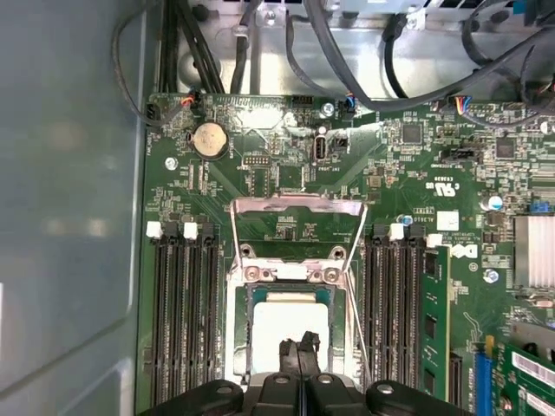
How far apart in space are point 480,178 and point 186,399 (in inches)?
8.02

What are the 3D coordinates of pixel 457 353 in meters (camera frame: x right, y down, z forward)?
(0.109, 0.085, 0.206)

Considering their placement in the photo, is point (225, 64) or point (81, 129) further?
point (225, 64)

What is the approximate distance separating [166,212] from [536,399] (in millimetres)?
214

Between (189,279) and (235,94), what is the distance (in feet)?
0.396

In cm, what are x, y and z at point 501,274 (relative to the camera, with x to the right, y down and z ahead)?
(13.7, 3.8, 20.7)

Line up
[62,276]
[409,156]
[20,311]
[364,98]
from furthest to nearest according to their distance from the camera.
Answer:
1. [409,156]
2. [364,98]
3. [62,276]
4. [20,311]

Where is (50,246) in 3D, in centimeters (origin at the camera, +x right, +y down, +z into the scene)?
(-8.4, 1.3, 12.7)

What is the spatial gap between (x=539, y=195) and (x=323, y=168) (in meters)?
0.135

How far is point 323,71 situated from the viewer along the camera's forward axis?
227 millimetres

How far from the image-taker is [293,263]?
19.9cm

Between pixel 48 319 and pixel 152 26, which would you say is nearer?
pixel 48 319

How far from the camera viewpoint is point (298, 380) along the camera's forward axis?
0.109 meters

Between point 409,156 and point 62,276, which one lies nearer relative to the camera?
point 62,276

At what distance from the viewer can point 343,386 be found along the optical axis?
106 millimetres

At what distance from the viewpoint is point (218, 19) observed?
0.231 meters

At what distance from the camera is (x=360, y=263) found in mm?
206

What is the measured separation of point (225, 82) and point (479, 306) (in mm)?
214

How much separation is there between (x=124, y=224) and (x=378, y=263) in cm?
14.7

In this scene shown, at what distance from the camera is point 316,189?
209 millimetres

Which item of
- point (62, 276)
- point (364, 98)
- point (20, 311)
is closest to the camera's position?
point (20, 311)

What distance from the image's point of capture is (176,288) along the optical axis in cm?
20.2

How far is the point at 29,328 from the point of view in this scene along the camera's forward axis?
11.7cm
